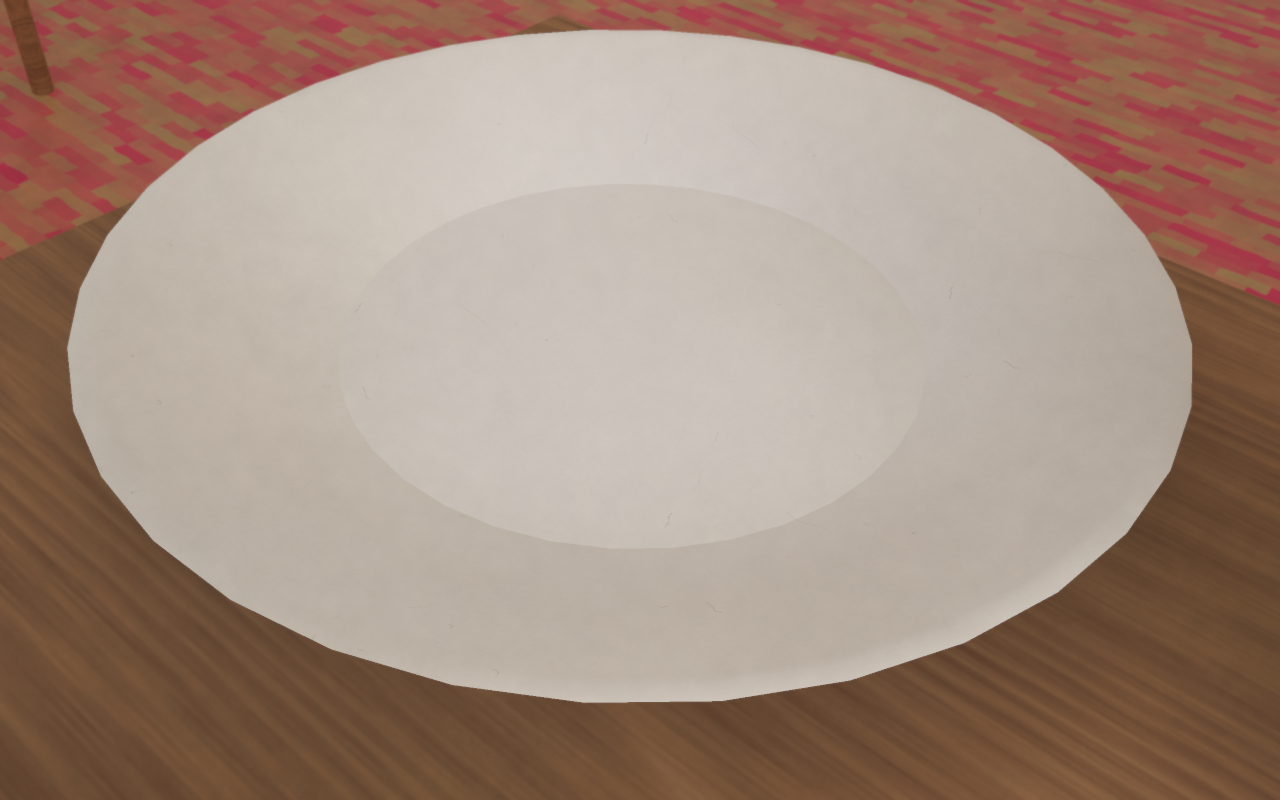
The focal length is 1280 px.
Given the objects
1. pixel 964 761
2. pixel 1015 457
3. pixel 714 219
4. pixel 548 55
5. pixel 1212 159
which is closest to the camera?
pixel 964 761

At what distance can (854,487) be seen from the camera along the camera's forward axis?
206mm

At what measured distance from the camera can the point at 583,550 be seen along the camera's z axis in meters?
0.193

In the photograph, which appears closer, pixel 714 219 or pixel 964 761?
pixel 964 761

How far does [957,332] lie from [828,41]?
67.59 inches

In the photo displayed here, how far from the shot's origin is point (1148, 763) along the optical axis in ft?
0.566

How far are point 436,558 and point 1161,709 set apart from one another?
0.104 meters

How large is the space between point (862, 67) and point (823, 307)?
7.0 cm

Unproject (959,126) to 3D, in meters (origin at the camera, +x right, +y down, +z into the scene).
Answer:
(0.066, -0.057, 0.267)

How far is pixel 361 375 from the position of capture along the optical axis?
0.225 metres

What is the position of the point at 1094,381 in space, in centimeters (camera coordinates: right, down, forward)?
(7.4, -0.3, 20.9)

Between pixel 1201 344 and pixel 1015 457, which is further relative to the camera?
pixel 1201 344

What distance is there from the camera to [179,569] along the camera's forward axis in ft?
0.641

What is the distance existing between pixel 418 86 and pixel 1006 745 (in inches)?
7.21

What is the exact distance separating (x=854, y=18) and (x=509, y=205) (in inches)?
69.71

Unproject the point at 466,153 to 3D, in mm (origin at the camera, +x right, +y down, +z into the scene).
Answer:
(-37, -52, 273)

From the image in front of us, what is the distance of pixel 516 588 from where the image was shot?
0.179 metres

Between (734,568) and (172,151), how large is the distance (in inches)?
61.29

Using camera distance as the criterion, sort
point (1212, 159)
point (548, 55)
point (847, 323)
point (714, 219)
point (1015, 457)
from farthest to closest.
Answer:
point (1212, 159), point (548, 55), point (714, 219), point (847, 323), point (1015, 457)

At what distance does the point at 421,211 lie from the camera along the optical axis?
10.31 inches

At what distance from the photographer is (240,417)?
8.05 inches

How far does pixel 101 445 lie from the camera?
18.6 cm
